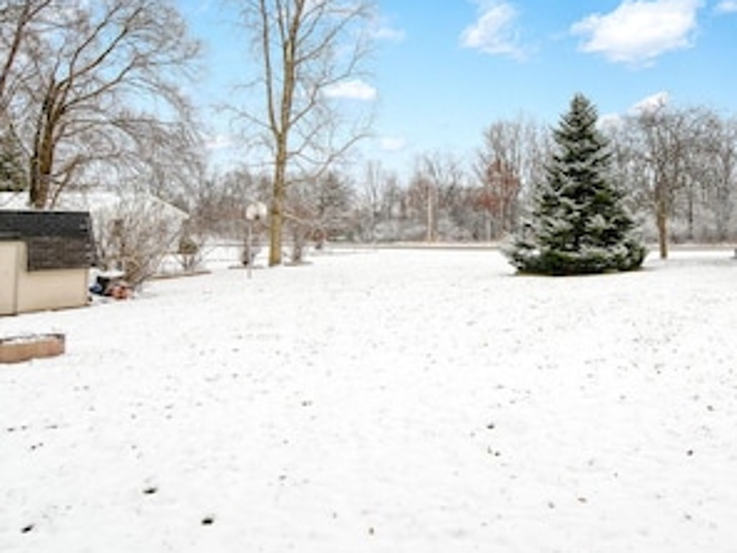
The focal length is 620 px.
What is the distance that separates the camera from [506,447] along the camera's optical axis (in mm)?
6149

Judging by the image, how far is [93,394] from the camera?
8871mm

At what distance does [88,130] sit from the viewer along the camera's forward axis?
2294 cm

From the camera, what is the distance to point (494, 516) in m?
4.85

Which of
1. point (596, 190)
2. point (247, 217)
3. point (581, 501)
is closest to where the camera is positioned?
point (581, 501)

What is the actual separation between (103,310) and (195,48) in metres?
10.5

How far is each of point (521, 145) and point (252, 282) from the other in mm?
42316

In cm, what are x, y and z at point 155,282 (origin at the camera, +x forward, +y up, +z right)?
(2551, 2, -761)

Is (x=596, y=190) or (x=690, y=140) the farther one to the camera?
(x=690, y=140)

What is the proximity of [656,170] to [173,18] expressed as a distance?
27247 mm

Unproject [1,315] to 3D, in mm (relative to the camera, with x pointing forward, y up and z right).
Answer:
(17427, -732, -8678)

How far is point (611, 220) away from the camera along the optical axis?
2156 centimetres

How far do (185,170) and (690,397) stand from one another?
63.6 feet

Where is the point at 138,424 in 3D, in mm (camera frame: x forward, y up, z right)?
(7538, -1512, -2347)

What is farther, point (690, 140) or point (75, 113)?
point (690, 140)

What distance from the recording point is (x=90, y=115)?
2322 cm

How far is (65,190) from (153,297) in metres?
6.33

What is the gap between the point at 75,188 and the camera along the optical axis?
23277mm

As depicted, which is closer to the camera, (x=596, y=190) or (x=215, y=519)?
(x=215, y=519)

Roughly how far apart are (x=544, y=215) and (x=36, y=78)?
18149mm

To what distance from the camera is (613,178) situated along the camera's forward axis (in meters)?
21.3

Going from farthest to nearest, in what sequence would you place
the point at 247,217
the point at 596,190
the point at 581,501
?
the point at 247,217 → the point at 596,190 → the point at 581,501

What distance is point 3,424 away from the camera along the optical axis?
7876 mm
